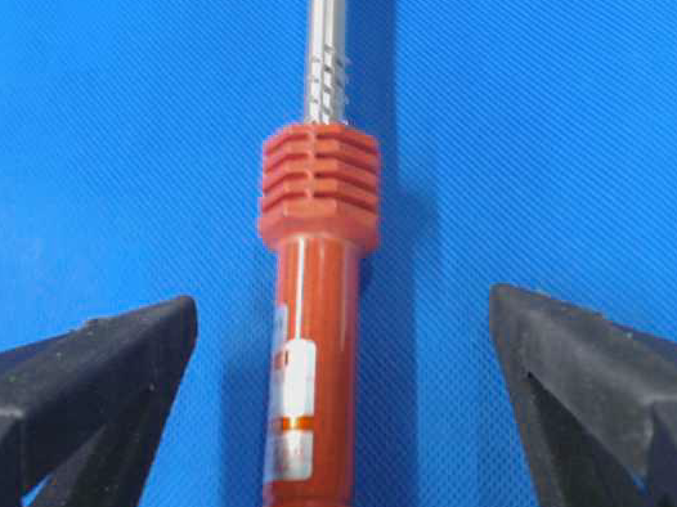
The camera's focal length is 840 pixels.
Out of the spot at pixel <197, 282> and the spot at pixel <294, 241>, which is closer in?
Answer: It looks like the spot at pixel <294, 241> is nearer.
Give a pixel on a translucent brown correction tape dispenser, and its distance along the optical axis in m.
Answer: I don't see any translucent brown correction tape dispenser in this image.
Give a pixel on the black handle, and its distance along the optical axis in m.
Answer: I'd need a view that shows the black handle, and this one doesn't.
